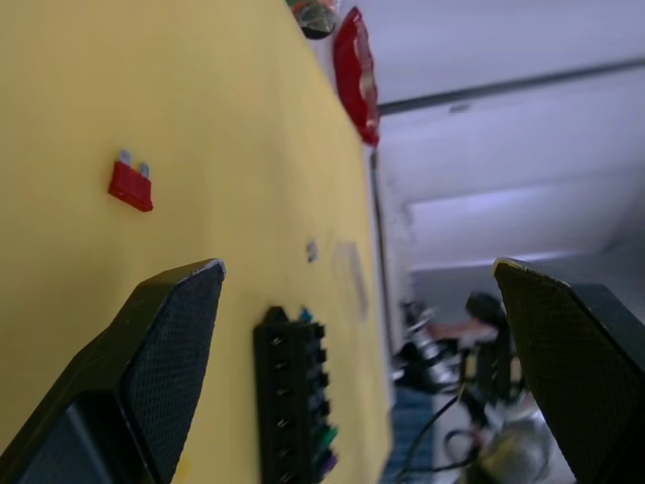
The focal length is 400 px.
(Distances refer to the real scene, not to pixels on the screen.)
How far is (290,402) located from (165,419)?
0.515 ft

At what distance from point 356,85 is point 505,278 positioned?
2.055 ft

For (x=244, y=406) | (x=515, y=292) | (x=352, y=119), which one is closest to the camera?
(x=515, y=292)

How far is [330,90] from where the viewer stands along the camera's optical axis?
52.6 cm

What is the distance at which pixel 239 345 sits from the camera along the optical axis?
8.00 inches

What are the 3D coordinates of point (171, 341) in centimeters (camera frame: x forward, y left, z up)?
(7.0, 2.6, -1.8)

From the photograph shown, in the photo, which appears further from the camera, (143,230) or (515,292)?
(143,230)

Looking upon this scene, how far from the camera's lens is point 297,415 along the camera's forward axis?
21.2cm

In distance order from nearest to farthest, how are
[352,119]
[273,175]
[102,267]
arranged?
[102,267] → [273,175] → [352,119]

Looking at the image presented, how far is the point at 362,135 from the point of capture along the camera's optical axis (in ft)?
2.334

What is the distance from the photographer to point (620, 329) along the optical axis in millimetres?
63

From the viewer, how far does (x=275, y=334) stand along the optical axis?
221 mm

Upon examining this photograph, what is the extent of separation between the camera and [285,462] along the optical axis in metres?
0.209

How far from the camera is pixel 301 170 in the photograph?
0.348m

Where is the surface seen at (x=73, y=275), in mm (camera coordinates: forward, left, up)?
(114, 71, -11)

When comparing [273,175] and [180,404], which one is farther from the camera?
[273,175]

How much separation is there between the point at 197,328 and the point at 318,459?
171 mm

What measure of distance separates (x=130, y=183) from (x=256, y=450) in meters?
0.149

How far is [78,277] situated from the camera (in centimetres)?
11.5

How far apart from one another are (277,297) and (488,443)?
0.318m

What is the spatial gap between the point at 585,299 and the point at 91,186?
5.35 inches

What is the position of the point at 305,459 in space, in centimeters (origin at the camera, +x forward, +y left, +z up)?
(20.9, 0.7, -11.7)

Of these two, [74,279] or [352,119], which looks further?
[352,119]
